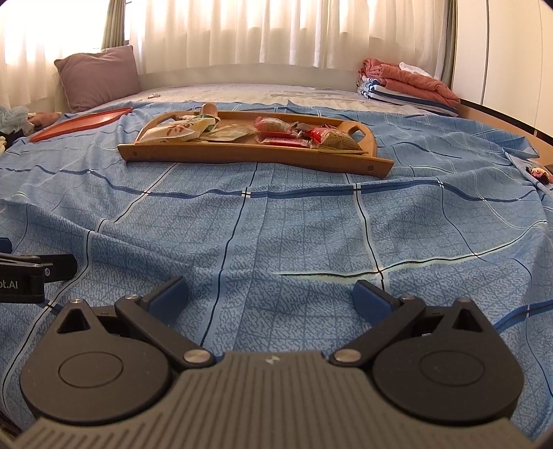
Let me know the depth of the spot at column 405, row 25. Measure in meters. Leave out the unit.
1.162
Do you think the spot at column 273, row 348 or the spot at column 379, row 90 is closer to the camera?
spot at column 273, row 348
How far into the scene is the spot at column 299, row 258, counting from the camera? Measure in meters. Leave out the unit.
0.171
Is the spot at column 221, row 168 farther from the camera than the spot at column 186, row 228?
Yes
